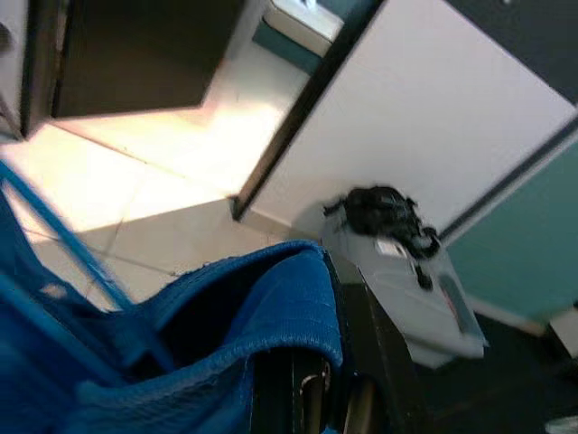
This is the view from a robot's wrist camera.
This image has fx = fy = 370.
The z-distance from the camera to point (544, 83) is 40.0 in.
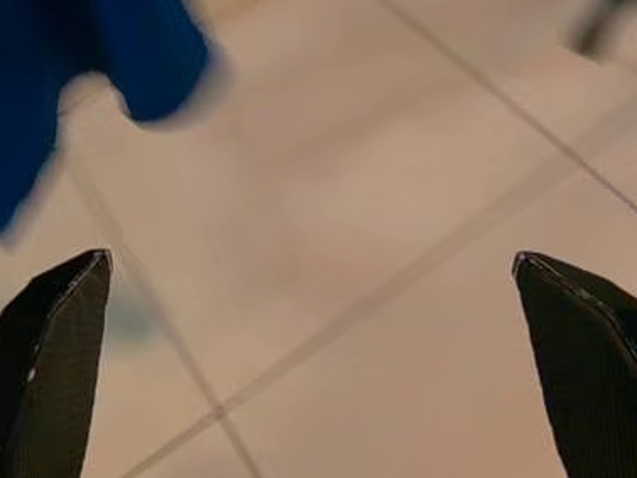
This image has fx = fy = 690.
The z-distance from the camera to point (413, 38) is 35.8 in.
